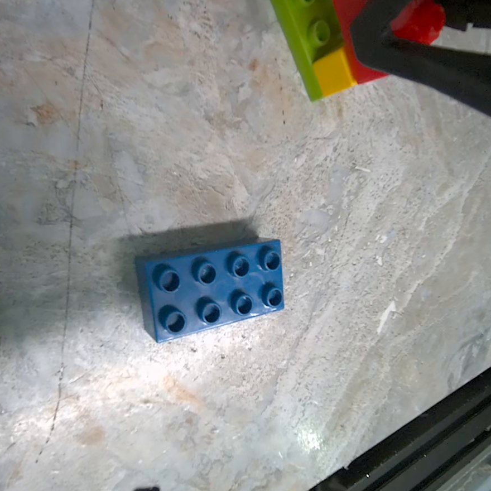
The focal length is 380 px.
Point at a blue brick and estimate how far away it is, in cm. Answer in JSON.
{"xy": [215, 287], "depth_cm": 15.9}
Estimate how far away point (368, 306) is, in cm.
23.1
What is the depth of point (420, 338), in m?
0.260
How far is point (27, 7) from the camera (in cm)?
12.9
